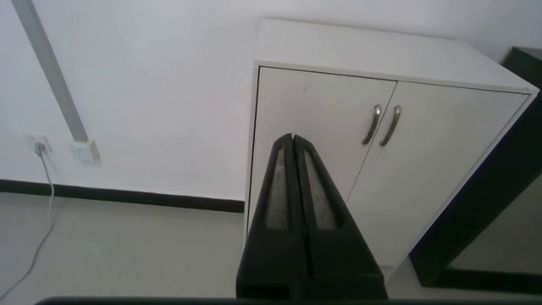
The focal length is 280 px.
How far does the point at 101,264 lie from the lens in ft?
2.980

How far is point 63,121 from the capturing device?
84.9 centimetres

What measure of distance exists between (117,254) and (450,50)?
1118 millimetres

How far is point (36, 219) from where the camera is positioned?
998mm

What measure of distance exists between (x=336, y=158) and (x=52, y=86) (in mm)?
770

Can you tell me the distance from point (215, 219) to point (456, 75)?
0.874m

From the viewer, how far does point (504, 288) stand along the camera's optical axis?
101.3 cm

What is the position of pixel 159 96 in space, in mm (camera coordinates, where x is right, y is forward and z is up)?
(-311, 786, 166)

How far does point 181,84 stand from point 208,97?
8.0 cm

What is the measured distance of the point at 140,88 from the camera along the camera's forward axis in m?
0.772

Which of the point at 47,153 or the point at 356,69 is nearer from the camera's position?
the point at 356,69

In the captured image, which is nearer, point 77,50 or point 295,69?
point 295,69

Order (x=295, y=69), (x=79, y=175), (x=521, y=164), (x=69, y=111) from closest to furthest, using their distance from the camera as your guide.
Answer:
1. (x=295, y=69)
2. (x=521, y=164)
3. (x=69, y=111)
4. (x=79, y=175)

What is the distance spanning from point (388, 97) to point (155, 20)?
558 mm

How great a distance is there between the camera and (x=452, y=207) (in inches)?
31.77

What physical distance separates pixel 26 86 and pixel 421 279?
1.356 meters

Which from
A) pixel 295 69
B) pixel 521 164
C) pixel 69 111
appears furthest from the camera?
pixel 69 111

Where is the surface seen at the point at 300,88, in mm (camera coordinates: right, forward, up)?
(51, 465, 111)

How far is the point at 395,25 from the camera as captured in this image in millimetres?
659

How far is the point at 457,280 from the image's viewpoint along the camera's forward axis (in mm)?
951

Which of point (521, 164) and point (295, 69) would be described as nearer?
point (295, 69)

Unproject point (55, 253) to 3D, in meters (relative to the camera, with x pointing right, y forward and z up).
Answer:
(-0.714, 0.922, -0.331)

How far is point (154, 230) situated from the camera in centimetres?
100.5
